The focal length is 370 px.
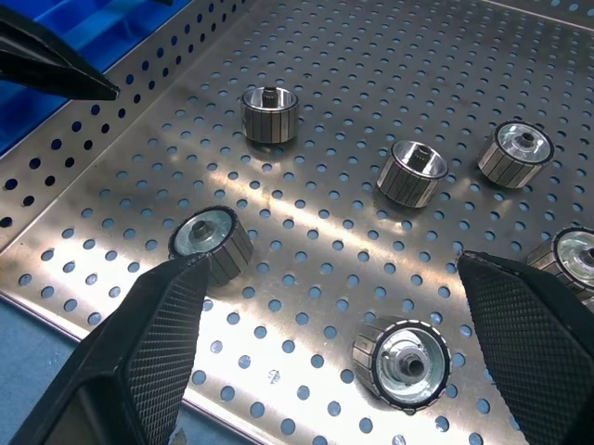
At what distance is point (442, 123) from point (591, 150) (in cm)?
11.4

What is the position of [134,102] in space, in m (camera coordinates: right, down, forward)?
(-0.112, -0.085, 0.256)

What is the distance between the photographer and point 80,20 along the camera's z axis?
27.2cm

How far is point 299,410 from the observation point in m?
0.17

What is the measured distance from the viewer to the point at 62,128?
215 mm

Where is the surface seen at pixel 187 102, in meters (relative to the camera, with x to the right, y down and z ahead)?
(-0.078, -0.090, 0.271)

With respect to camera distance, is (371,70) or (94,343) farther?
(371,70)

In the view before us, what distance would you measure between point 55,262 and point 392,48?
308 millimetres

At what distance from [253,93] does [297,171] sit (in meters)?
0.06

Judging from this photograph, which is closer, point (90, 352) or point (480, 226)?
point (90, 352)

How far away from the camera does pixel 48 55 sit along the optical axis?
0.15 metres

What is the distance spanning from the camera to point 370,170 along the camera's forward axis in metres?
0.25

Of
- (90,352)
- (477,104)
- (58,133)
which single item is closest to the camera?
(90,352)

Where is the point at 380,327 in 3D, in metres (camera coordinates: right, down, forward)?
(0.041, 0.049, 0.171)

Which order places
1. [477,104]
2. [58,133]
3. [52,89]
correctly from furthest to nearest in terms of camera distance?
[477,104] → [58,133] → [52,89]

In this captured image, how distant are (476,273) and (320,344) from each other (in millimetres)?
115

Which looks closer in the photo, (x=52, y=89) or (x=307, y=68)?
(x=52, y=89)

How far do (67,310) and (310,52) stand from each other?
26.4 cm

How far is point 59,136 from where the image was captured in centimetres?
21.5

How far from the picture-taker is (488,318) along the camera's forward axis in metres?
0.09

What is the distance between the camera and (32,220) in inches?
8.48

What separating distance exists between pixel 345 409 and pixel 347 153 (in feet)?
0.53

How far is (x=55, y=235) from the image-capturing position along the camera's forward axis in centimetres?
21.2
